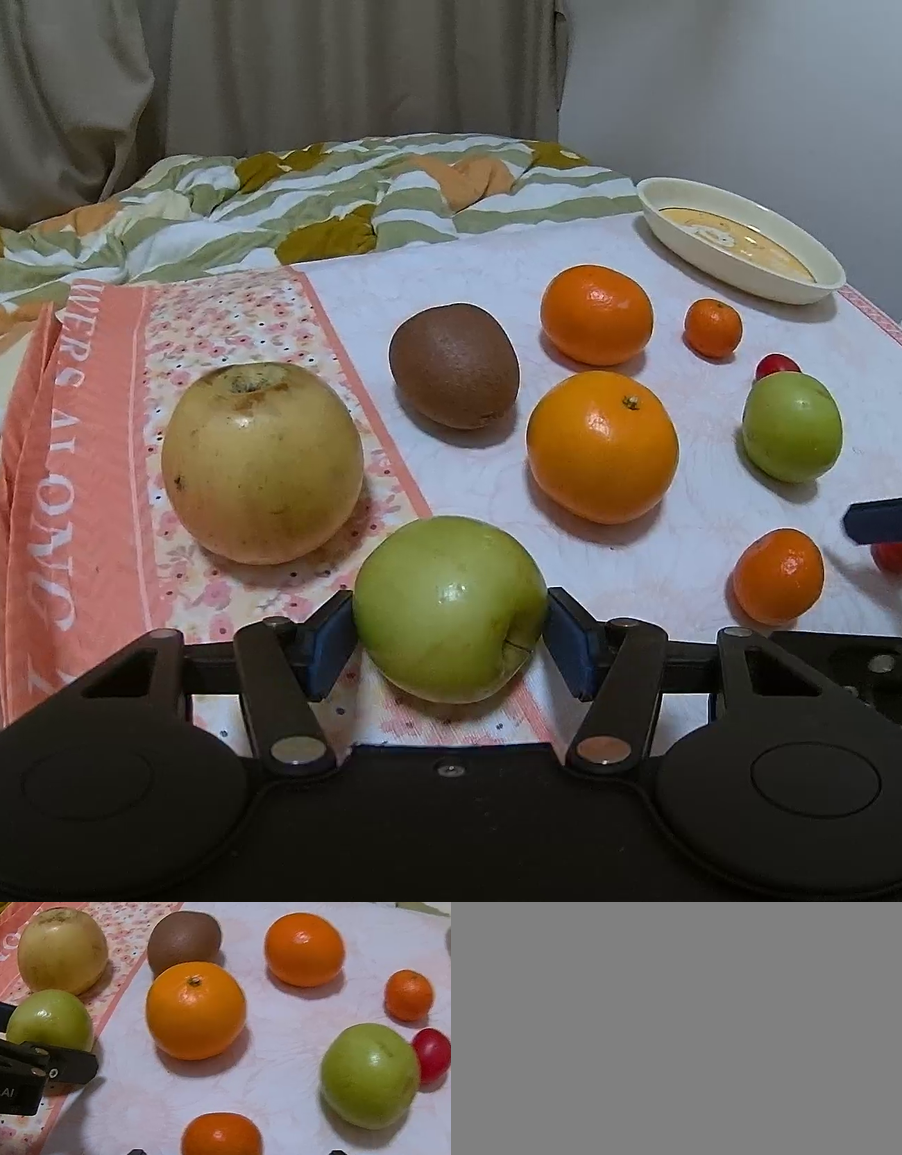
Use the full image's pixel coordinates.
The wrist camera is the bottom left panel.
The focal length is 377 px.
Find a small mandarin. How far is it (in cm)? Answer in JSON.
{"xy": [222, 1152], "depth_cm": 15.6}
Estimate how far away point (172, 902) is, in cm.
34.8
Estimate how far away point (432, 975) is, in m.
0.276
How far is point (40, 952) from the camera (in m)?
0.225
